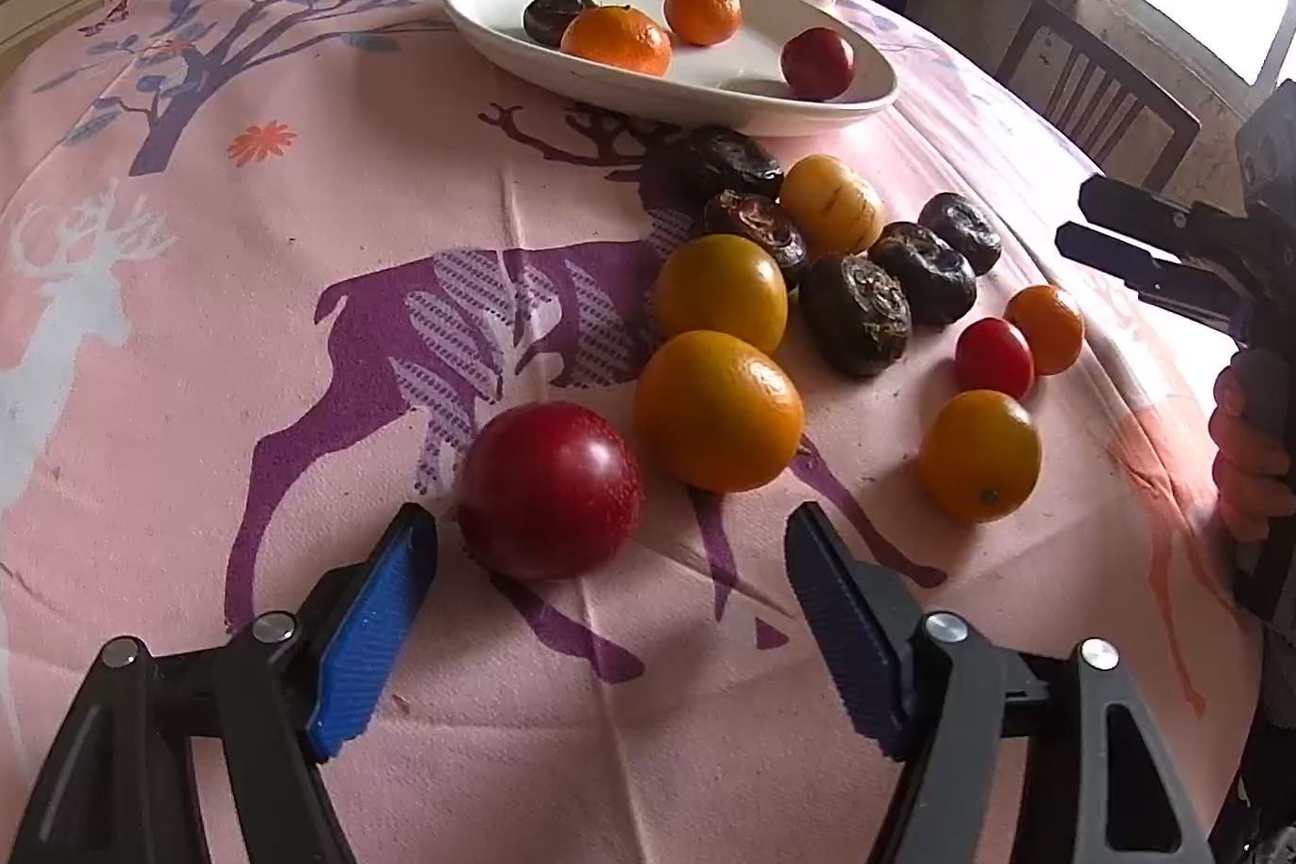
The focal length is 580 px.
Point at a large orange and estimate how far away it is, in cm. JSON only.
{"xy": [719, 415], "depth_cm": 12.1}
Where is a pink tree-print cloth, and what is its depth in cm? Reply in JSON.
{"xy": [218, 292], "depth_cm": 15.5}
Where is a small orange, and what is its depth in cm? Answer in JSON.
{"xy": [619, 38], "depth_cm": 20.9}
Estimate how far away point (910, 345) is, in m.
0.18
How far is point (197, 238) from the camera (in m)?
0.17
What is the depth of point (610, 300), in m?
0.18
